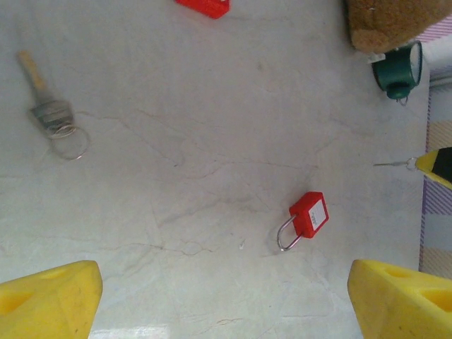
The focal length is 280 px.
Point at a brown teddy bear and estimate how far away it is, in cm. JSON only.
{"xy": [383, 25], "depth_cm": 37.3}
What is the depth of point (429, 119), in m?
0.787
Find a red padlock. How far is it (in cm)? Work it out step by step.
Pixel: (309, 215)
Edge pixels: (289, 208), (313, 235)
Apparent size = √((313 - 289)² + (235 - 208)²) = 36 px
Physical size ≈ 4.2 cm
Distance = focal length · physical size / apparent size = 280 · 4.2 / 36 = 32.7 cm
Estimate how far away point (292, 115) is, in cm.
33.3
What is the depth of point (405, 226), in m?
0.587
